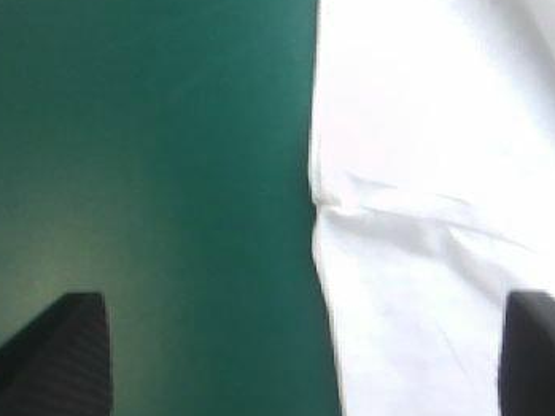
the spot at (148, 402) depth value ... 30.2 cm
closer one (the spot at (209, 251), the spot at (70, 356)) ... the spot at (70, 356)
the spot at (61, 199) depth estimate ... 30.2 cm
distance from camera to the spot at (455, 34) ... 28.1 cm
the spot at (209, 97) camera distance ... 29.2 cm
camera range to the spot at (508, 77) ... 28.0 cm
